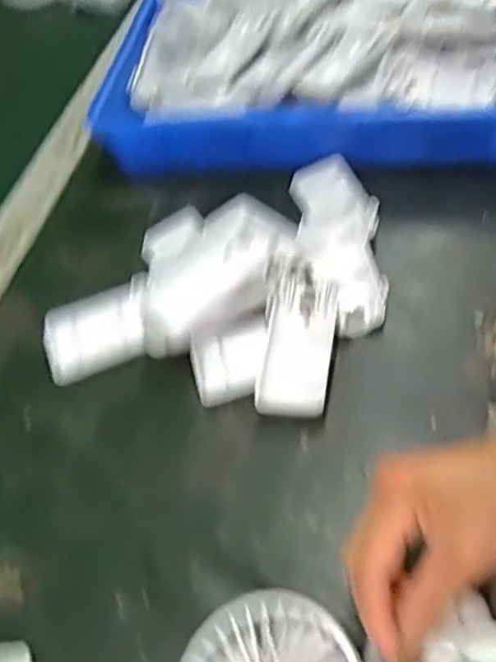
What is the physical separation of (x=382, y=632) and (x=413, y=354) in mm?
209

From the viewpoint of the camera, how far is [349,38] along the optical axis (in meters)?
0.55

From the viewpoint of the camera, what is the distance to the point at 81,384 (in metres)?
0.47

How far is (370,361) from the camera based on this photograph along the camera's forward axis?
0.45 metres

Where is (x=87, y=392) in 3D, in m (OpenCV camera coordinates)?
(-0.108, 0.042, 0.466)

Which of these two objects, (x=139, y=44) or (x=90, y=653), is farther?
(x=139, y=44)

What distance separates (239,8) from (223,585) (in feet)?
1.69

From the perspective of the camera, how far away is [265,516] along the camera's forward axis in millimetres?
391

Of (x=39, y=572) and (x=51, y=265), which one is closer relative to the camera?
(x=39, y=572)

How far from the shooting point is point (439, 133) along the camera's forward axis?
1.645 feet

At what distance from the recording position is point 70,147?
0.64m

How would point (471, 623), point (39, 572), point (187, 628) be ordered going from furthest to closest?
point (39, 572) → point (187, 628) → point (471, 623)

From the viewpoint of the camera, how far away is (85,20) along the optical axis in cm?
85.7

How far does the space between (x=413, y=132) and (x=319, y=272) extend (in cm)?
14.7

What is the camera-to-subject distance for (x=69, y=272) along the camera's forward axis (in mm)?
527

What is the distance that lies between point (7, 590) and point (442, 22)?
0.53m

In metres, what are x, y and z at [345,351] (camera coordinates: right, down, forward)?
(0.071, 0.015, 0.451)

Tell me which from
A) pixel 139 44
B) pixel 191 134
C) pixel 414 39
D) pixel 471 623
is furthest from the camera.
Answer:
pixel 139 44

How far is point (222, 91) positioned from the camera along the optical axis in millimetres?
563

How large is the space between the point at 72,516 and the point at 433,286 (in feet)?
0.98

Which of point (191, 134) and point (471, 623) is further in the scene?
point (191, 134)

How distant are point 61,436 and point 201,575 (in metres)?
0.14

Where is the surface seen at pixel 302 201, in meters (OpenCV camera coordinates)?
(0.047, -0.108, 0.532)
